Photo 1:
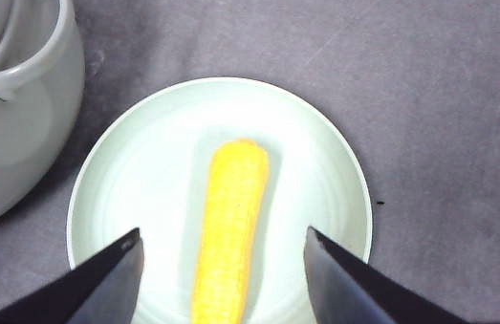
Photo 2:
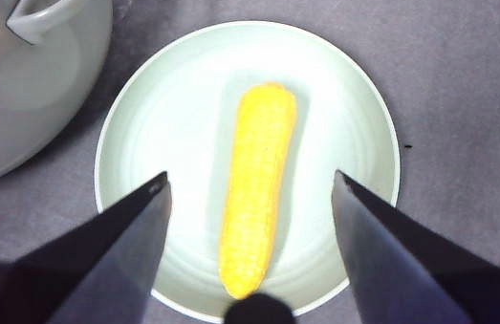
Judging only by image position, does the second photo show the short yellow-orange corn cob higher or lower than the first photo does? Higher.
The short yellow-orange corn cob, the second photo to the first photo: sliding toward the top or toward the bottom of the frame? Toward the bottom.
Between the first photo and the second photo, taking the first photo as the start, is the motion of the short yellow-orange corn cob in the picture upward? Yes.
